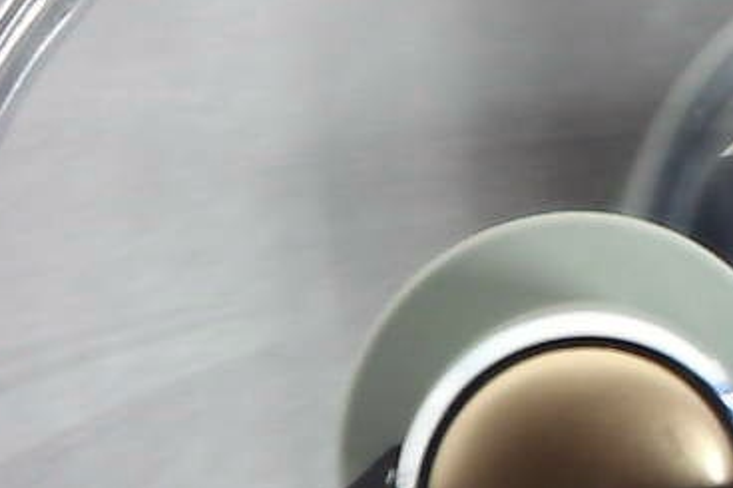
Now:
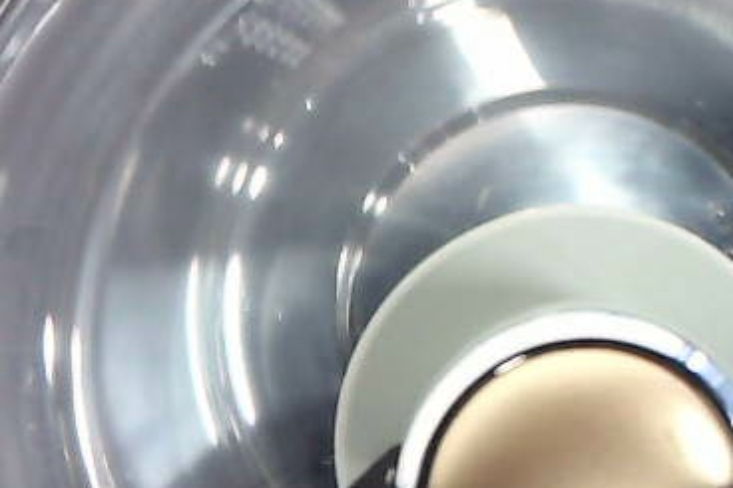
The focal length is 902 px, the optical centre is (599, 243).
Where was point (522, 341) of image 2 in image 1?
moved
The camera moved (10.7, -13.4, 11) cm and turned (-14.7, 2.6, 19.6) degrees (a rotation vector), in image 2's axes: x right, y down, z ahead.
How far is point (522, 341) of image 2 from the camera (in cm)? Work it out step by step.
Same point in image 1: it moved, so can't triangulate
Depth: about 10.8 cm
